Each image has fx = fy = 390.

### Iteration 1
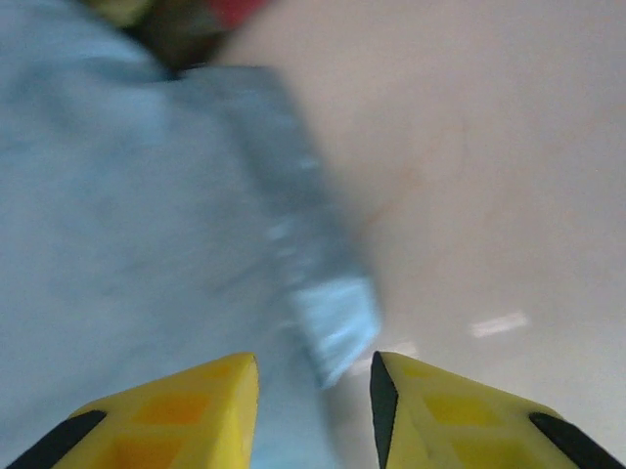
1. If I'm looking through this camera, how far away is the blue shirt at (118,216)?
I'd estimate 8.7 inches.

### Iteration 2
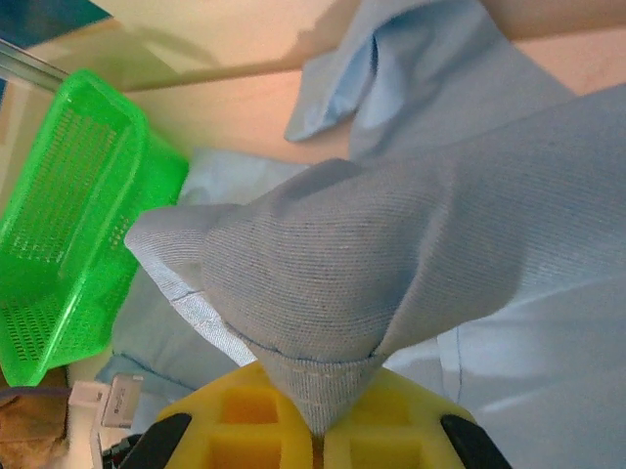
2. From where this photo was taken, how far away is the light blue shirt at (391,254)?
It's roughly 2.3 inches from the lens.
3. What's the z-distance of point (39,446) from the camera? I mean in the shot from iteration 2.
About 20.2 inches from the camera.
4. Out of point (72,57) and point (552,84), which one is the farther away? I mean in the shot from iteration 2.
I'd go with point (72,57).
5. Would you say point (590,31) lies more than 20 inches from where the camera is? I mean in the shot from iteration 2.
No
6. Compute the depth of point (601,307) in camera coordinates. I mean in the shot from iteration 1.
It's about 7.4 inches away.
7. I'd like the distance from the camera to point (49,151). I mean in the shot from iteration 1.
Around 8.6 inches.
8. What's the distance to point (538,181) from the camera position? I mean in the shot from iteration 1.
Looks like 7.0 inches.
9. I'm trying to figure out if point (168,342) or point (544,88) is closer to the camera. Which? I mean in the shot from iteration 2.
Pretty sure it's point (544,88).
